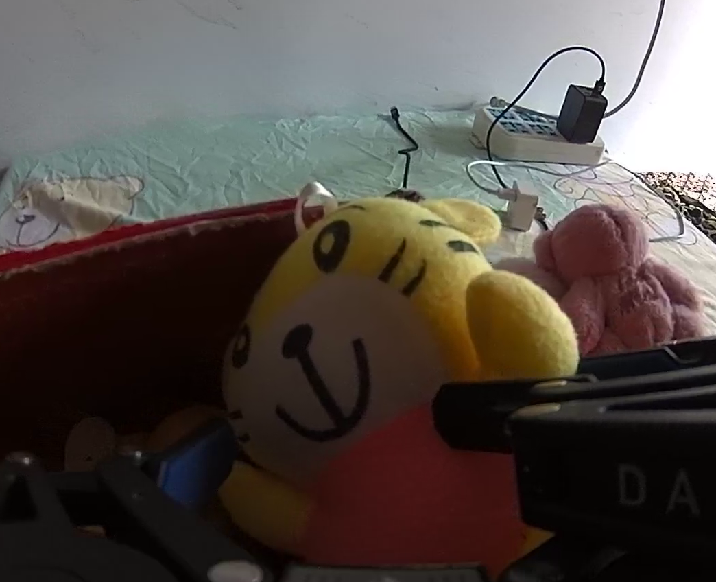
- Tell me the distance from the camera to the spot at (x=184, y=111). Use millimetres. Reply in plain English.
- The image puts the spot at (x=184, y=111) at a depth of 547 mm.
- Tell me whether the spot at (x=57, y=165) is closer to the camera than the spot at (x=506, y=121). Reply YES or NO.
- YES
- is the spot at (x=673, y=179) closer than 1300 mm to the camera
Reply YES or NO.
- YES
- How far are the spot at (x=184, y=111) and the spot at (x=506, y=121) from each other? Use millimetres. Reply in plain English.
- The spot at (x=184, y=111) and the spot at (x=506, y=121) are 386 mm apart.
- What's the distance to the spot at (x=269, y=331) from the camera position? Use millimetres. Reply in plain English.
- The camera sees the spot at (x=269, y=331) at a depth of 162 mm.
- Please compute the straight-line distance between the spot at (x=673, y=179) and the spot at (x=10, y=418). Use millimetres. Reply in plain English.
- The Euclidean distance from the spot at (x=673, y=179) to the spot at (x=10, y=418) measures 1188 mm.
- Estimate the true distance between the spot at (x=269, y=331) and the spot at (x=367, y=397). Use millimetres. Reply in plain English.
- Measured point to point, the spot at (x=269, y=331) and the spot at (x=367, y=397) are 40 mm apart.
